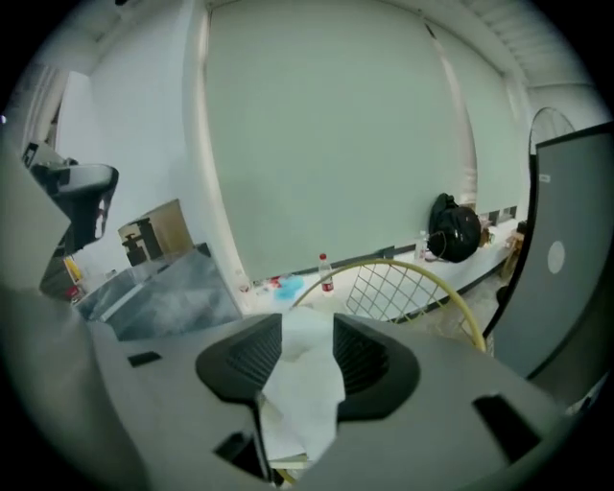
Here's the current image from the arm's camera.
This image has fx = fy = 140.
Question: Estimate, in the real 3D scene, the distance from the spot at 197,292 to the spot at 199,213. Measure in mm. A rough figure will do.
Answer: approximately 302 mm

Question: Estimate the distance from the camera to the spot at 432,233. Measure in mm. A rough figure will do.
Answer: approximately 838 mm

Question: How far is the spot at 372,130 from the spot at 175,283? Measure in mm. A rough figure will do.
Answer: approximately 1082 mm

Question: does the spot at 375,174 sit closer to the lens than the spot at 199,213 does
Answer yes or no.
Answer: no

